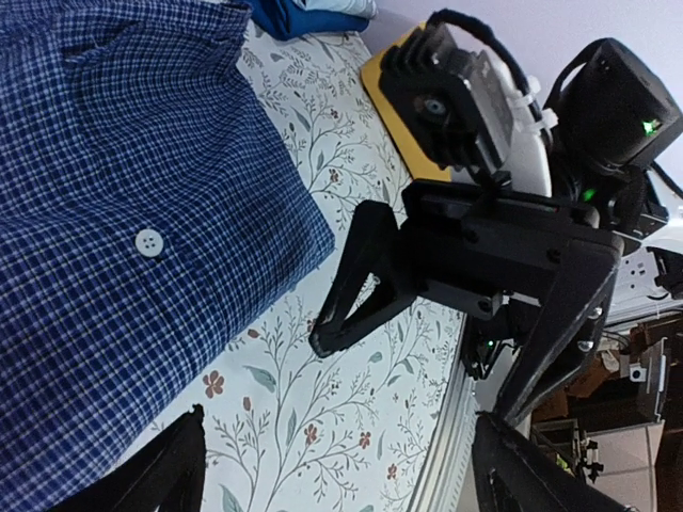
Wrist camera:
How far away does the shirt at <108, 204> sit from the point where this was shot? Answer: 14.2 cm.
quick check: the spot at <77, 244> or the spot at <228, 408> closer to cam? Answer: The spot at <77, 244>.
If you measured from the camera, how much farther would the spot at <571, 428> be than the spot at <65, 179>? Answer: 245.7 cm.
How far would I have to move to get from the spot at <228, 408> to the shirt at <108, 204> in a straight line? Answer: 14.5 cm.
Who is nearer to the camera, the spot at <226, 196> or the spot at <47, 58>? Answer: The spot at <47, 58>.
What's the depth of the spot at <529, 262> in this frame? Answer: 14.0 cm.
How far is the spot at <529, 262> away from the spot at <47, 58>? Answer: 23.8 cm.
